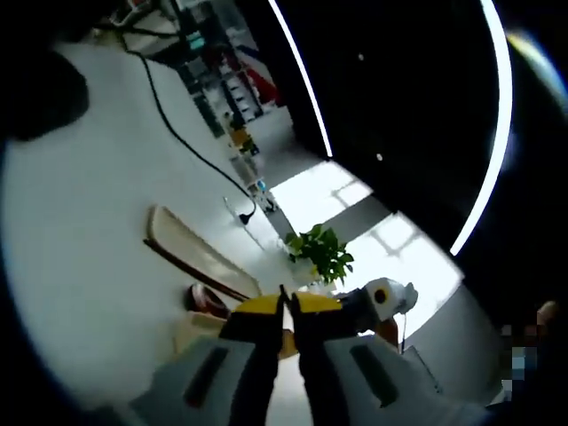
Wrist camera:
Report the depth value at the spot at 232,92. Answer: 3.71 metres.
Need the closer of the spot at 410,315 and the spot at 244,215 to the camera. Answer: The spot at 244,215.
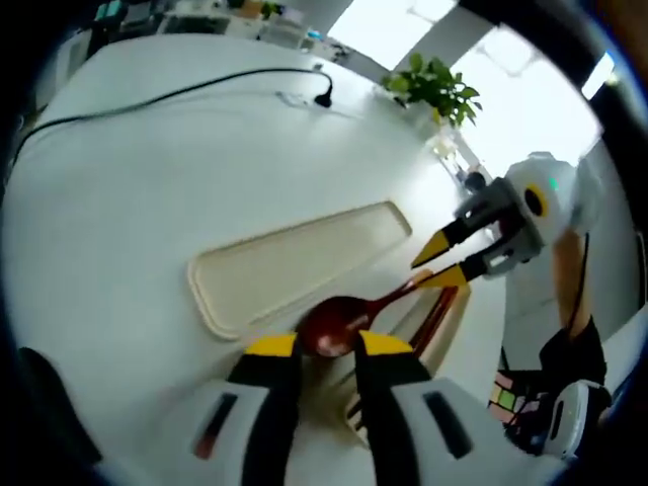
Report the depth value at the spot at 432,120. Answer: 0.68 metres.
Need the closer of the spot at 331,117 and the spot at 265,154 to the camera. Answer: The spot at 265,154.
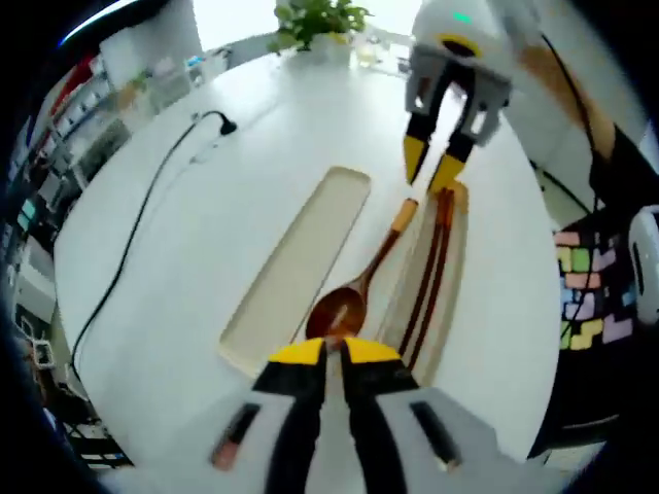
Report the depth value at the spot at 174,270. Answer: 0.19 metres.
